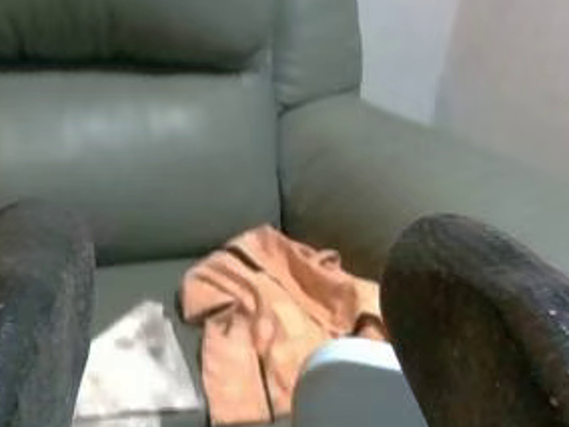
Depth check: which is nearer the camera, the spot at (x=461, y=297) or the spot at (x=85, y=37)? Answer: The spot at (x=461, y=297).
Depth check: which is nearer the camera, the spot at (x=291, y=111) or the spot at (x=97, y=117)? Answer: The spot at (x=97, y=117).
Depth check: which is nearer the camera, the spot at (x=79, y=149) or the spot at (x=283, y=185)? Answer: The spot at (x=79, y=149).
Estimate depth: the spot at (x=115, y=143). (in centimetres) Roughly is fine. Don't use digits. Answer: Ninety-nine centimetres.
